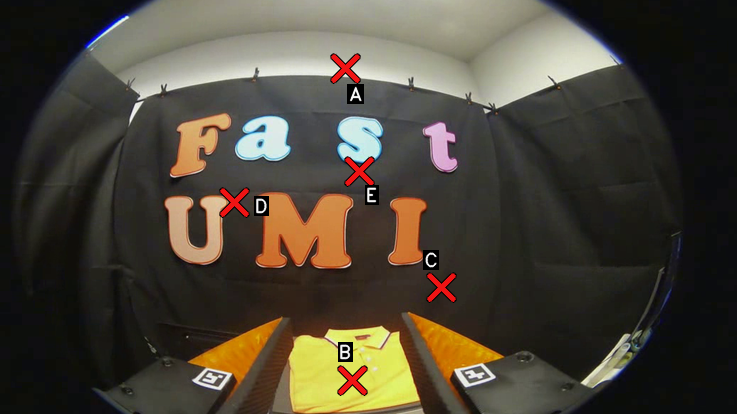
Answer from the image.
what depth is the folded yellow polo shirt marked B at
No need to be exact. 13 inches
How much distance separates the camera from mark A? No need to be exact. 41 inches
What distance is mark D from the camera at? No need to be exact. 31 inches
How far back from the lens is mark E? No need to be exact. 36 inches
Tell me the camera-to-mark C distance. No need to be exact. 37 inches
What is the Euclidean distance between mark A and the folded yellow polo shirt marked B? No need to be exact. 58 inches
